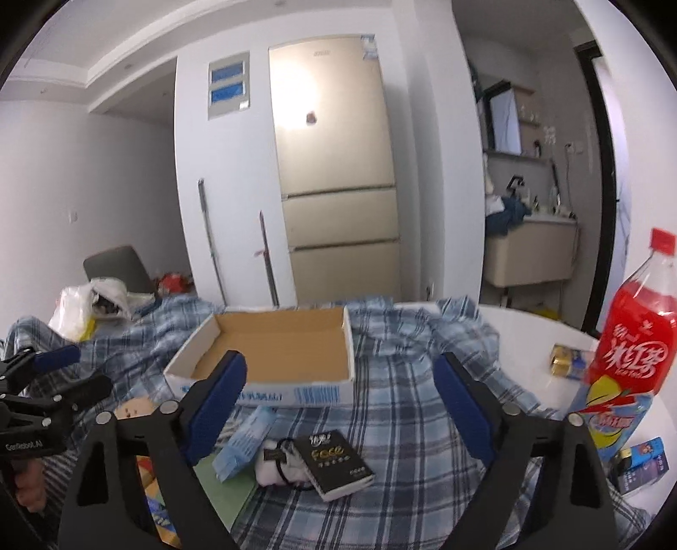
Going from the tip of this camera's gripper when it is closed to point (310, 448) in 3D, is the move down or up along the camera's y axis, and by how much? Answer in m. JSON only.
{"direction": "down", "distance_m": 0.106}

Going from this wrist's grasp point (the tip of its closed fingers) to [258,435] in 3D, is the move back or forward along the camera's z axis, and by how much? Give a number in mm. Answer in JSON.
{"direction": "forward", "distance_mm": 61}

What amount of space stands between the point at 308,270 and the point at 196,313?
0.76 metres

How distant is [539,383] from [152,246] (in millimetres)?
3582

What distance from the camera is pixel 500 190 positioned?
149.9 centimetres

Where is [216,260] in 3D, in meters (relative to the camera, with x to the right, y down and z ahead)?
(-0.894, -0.162, 1.763)

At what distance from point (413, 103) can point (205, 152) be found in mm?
1438

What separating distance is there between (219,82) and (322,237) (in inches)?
57.18

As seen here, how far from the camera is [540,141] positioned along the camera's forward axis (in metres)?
1.32

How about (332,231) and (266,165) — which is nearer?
(332,231)

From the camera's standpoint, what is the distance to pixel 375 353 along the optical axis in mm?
367

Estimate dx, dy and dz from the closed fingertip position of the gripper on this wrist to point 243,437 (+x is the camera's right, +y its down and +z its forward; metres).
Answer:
(-0.080, 0.093, 0.051)

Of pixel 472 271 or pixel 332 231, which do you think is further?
pixel 472 271

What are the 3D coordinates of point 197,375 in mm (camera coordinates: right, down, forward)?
(-202, 135, 320)

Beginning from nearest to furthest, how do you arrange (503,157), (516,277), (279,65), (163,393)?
(163,393) < (279,65) < (516,277) < (503,157)

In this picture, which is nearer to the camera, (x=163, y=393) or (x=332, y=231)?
(x=163, y=393)

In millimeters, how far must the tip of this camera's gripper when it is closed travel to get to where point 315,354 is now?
256

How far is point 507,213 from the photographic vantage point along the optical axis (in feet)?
3.66

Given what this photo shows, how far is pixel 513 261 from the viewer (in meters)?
1.23

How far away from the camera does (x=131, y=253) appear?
35.79 inches

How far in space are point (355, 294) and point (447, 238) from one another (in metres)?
0.55

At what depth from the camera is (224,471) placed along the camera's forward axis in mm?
155

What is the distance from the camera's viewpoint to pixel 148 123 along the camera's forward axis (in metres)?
2.29

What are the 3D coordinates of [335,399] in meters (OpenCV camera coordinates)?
(-0.003, 0.128, 0.265)

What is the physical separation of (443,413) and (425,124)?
1.47m

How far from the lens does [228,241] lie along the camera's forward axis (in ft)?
5.62

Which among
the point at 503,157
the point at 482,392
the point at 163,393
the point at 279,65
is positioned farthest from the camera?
the point at 503,157
